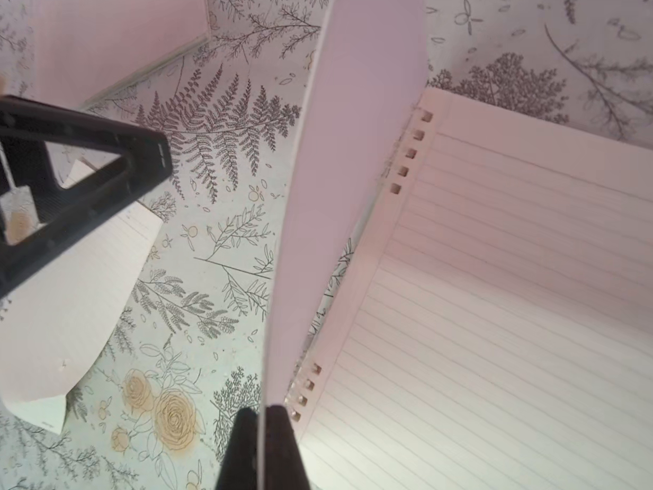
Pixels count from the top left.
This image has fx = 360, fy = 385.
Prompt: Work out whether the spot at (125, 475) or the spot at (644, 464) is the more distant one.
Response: spot at (125, 475)

